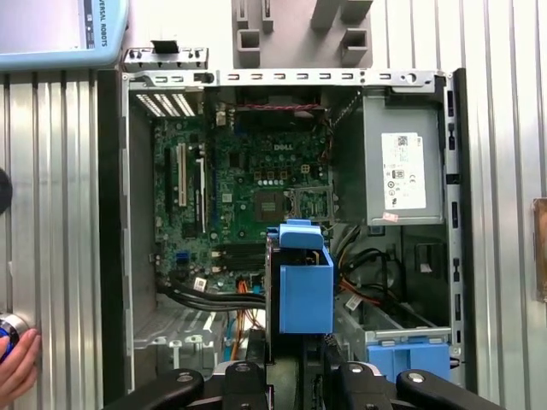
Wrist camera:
From the viewpoint of this photo, the disk at pixel (304, 285) is 4.9 inches away.
Of pixel (320, 281) and pixel (75, 143), the more remote from the camera is pixel (75, 143).
Between pixel (75, 103) and pixel (467, 194), the one more in the foreground is pixel (467, 194).
Between pixel (264, 114) and the motherboard at pixel (248, 196), the one lying at greater depth is the motherboard at pixel (248, 196).
Measured in 3D, the distance from pixel (264, 114) to pixel (75, 143) is 12.0 inches.
The image puts pixel (516, 230) at a depth of 20.1 inches.
